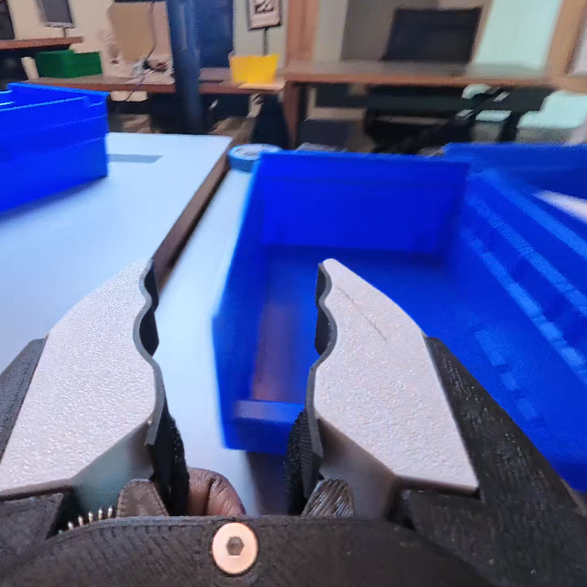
### Tell me the distance from the viewpoint to the spot at (x=38, y=31).
approx. 343.0 cm

### Tell me the distance from the viewpoint to the spot at (x=423, y=309).
approx. 35.9 cm

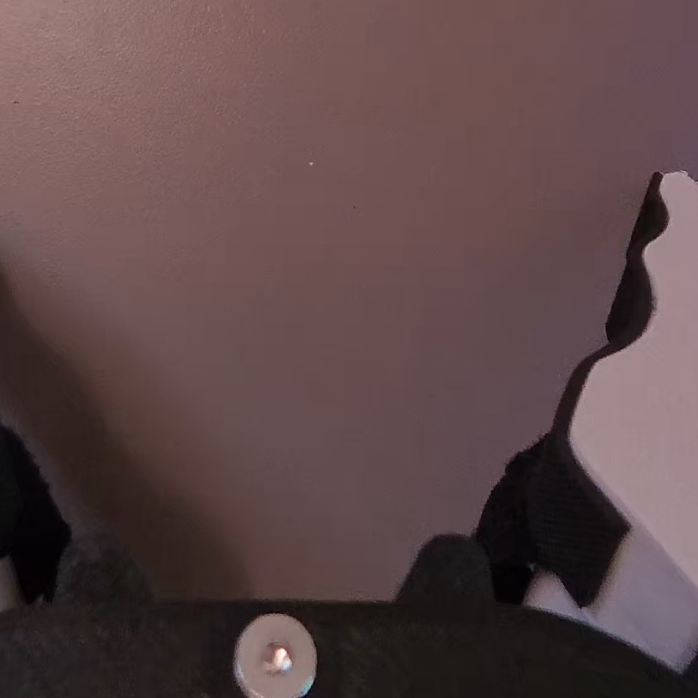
### Tell me the distance from the viewpoint to the spot at (x=2, y=465).
approx. 7.5 cm

### Tell me the distance from the viewpoint to the spot at (x=636, y=350).
approx. 8.7 cm

